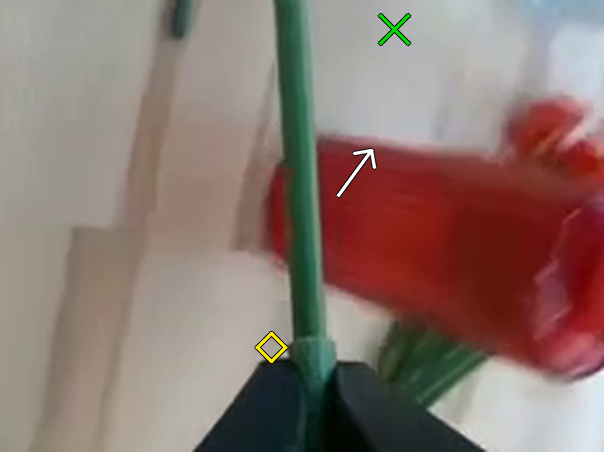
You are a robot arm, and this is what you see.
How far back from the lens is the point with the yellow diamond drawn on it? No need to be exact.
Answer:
0.30 meters.
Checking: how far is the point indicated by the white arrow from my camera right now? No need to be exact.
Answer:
0.28 meters.
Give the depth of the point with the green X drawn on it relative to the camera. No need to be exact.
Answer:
0.31 meters.
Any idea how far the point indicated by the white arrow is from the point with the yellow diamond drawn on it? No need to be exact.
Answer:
0.08 meters.
